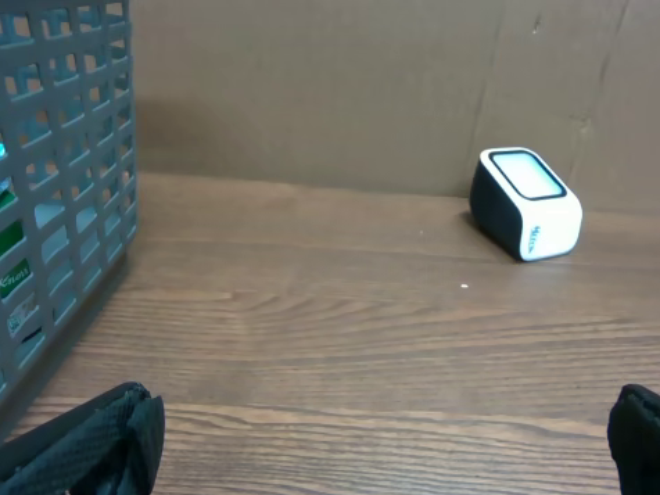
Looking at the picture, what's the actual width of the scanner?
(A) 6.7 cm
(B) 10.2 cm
(B) 10.2 cm
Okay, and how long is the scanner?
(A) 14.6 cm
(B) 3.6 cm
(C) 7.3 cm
(A) 14.6 cm
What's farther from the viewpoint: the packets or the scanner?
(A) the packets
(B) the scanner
(B) the scanner
